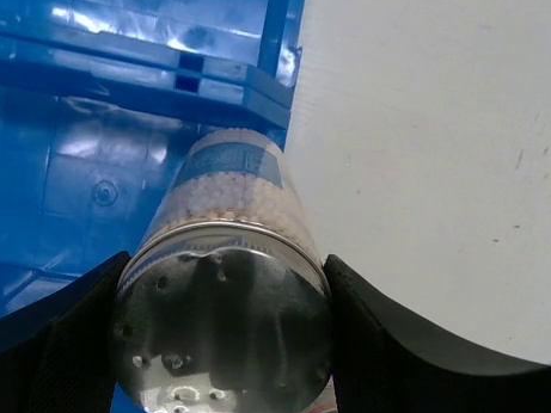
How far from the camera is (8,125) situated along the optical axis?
1.037 ft

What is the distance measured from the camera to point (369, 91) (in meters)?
0.367

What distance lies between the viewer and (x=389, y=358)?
0.082m

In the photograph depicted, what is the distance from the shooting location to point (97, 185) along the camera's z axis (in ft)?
1.091

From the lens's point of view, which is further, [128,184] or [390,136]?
[390,136]

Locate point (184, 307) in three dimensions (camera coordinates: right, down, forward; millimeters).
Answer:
(-21, 23, 107)

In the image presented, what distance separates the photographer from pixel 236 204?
0.131m

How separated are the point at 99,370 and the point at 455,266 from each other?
341mm

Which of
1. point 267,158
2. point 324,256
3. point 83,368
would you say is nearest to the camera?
point 83,368

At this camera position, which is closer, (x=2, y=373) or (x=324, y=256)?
(x=2, y=373)

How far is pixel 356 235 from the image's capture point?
0.375 meters

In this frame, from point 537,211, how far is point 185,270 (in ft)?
1.258

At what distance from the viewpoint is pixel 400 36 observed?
0.368m

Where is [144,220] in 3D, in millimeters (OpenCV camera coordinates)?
(-97, 10, 341)

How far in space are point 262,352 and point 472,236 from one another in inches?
12.93

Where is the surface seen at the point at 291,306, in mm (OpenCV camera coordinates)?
(4, 23, 110)

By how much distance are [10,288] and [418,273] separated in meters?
0.304

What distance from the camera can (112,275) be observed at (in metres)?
0.122

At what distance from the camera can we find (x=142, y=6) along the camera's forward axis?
32.8 centimetres

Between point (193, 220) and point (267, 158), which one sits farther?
point (267, 158)

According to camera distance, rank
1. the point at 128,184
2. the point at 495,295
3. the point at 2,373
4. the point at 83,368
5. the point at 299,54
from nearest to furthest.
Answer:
1. the point at 2,373
2. the point at 83,368
3. the point at 299,54
4. the point at 128,184
5. the point at 495,295

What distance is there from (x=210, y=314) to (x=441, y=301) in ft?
1.079

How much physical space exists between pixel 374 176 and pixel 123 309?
0.294 meters
